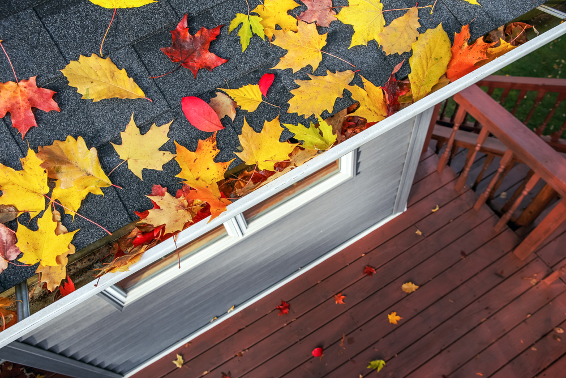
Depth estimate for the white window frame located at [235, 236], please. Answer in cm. 203.5 cm.
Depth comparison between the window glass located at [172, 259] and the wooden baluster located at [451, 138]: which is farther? The wooden baluster.
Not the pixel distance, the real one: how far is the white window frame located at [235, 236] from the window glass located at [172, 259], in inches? 13.7 in.
